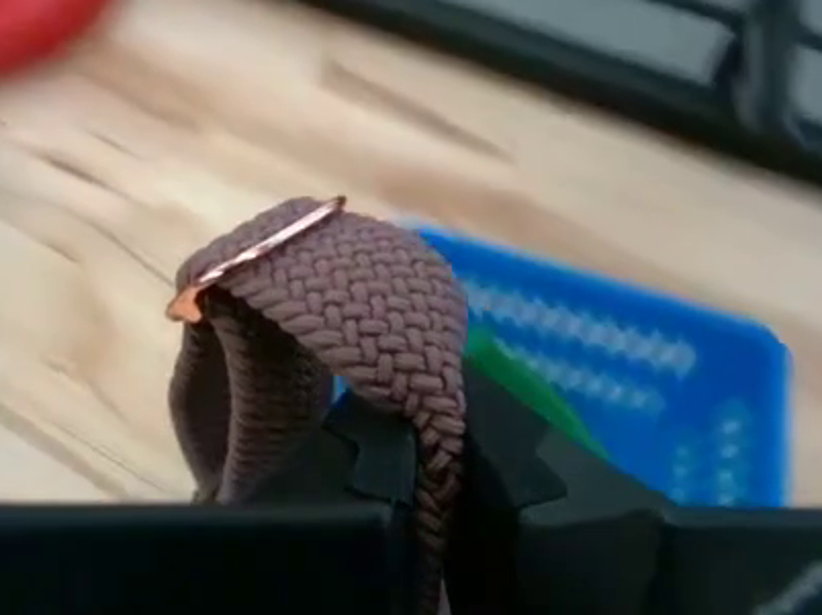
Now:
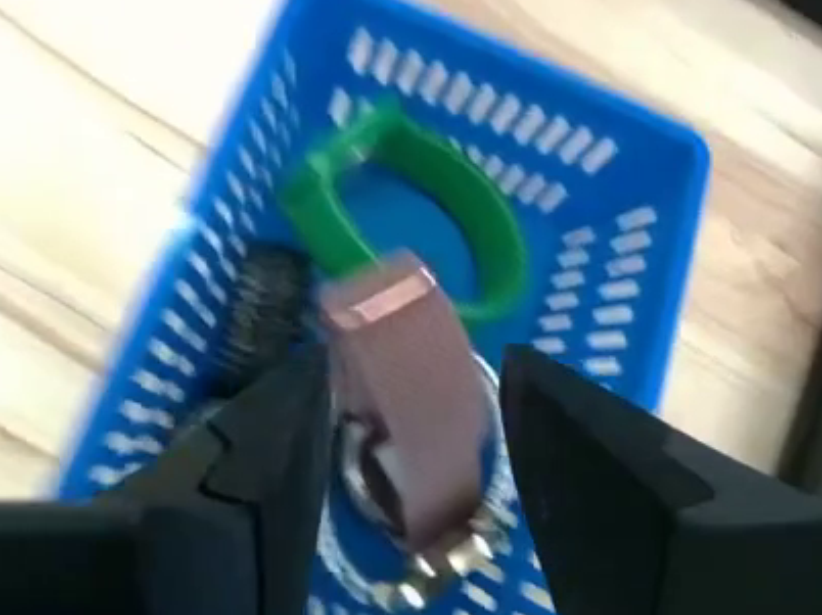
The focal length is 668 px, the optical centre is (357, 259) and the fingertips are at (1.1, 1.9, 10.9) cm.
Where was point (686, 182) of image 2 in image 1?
[765, 374]
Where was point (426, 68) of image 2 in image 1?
[509, 298]
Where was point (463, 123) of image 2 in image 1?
[552, 342]
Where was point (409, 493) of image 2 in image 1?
out of view
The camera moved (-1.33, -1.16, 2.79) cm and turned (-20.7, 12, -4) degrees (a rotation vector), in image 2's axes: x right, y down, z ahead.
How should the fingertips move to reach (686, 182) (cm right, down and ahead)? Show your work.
In image 1: (765, 374)
Lens distortion: small
With the camera's turn undone = (765, 374) rotated by (20.7, -12, 4) degrees = (591, 151)
Disparity in x = 591 − 686 = -95 px
Pixels from centre = 591 − 357 = 234 px
Depth = (focal length × move right − pixels from centre × move ahead) / disparity = (668 × (-1.33) − 234 × 2.79) / (-95) = (-888.44 − 652.86) / (-95) = -1541.3 / (-95) = 16.2 cm
Right of the camera = (x − centre x) × depth / focal length = (686 − 357) × 16.2 / 668 = 8.0 cm
Down from the camera = (y − centre y) × depth / focal length = (182 − 259) × 16.2 / 668 = -1.9 cm
From the fingertips = (right, down, depth) − fingertips = (8.0, -1.9, 16.2) − (1.1, 1.9, 10.9) = (6.9, -3.8, 5.3) cm
Is that point where the fingertips would close? no
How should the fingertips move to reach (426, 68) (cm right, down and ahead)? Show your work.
In image 1: (509, 298)
Lens distortion: small
With the camera's turn undone = (509, 298) rotated by (20.7, -12, 4) degrees = (374, 58)
Disparity in x = 374 − 426 = -52 px
Pixels from centre = 374 − 357 = 17 px
Depth = (focal length × move right − pixels from centre × move ahead) / disparity = (668 × (-1.33) − 17 × 2.79) / (-52) = (-888.44 − 47.43) / (-52) = -935.87 / (-52) = 18.0 cm
Right of the camera = (x − centre x) × depth / focal length = (426 − 357) × 18.0 / 668 = 1.9 cm
Down from the camera = (y − centre y) × depth / focal length = (68 − 259) × 18.0 / 668 = -5.1 cm
From the fingertips = (right, down, depth) − fingertips = (1.9, -5.1, 18.0) − (1.1, 1.9, 10.9) = (0.8, -7.0, 7.1) cm
Is that point where the fingertips would close? no
